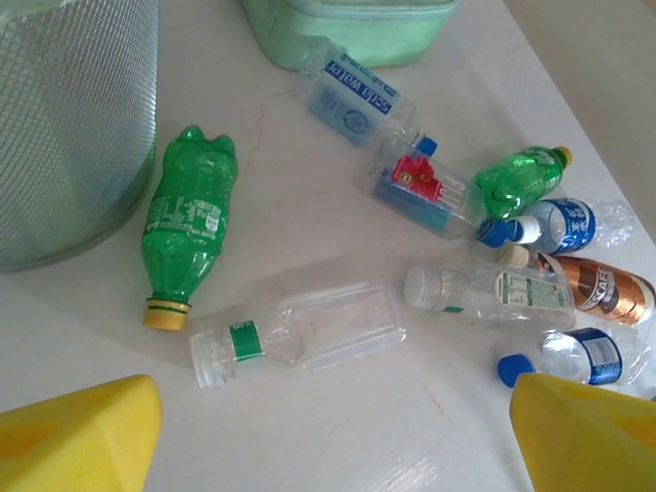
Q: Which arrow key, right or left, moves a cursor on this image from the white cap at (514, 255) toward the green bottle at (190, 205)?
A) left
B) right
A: A
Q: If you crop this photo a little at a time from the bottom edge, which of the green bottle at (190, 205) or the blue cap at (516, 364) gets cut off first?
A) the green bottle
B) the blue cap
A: B
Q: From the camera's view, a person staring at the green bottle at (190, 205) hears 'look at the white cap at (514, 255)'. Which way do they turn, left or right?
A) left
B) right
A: B
